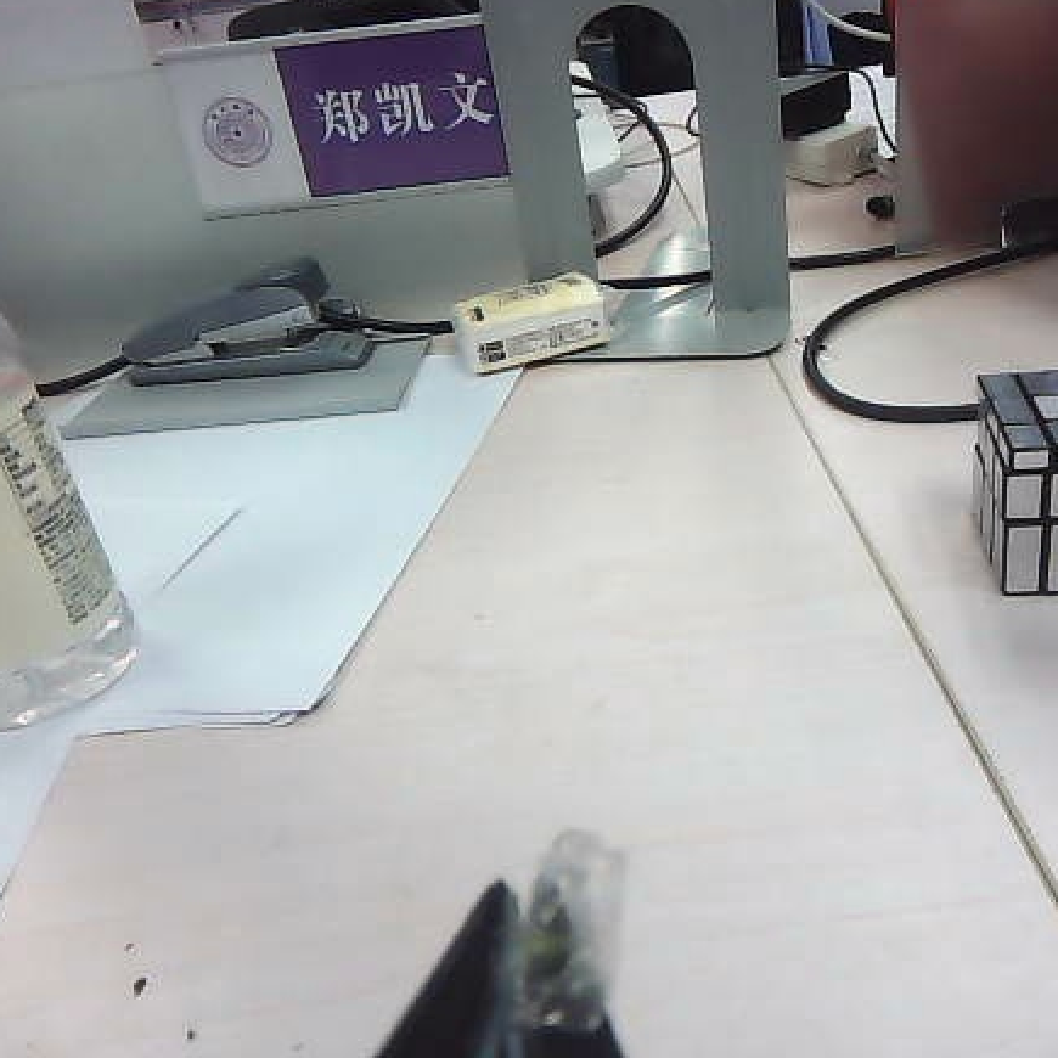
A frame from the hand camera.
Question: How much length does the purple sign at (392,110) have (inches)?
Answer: close to 4.3 inches

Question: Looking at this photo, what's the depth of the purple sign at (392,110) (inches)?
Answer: Somewhere near 23.7 inches.

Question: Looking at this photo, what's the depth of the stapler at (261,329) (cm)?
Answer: The depth is 61.6 centimetres.

